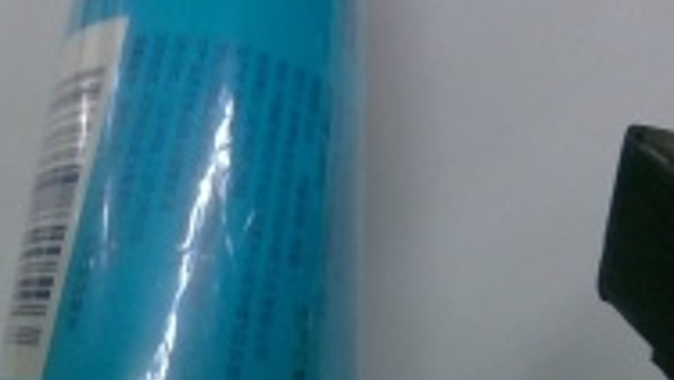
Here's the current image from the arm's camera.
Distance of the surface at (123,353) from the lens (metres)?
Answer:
0.103 m
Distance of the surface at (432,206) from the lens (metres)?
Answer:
0.179 m
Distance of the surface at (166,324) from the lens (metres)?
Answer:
0.105 m
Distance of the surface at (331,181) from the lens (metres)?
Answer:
0.125 m
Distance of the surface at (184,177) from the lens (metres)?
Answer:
0.113 m
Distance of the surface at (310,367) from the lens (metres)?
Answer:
0.113 m
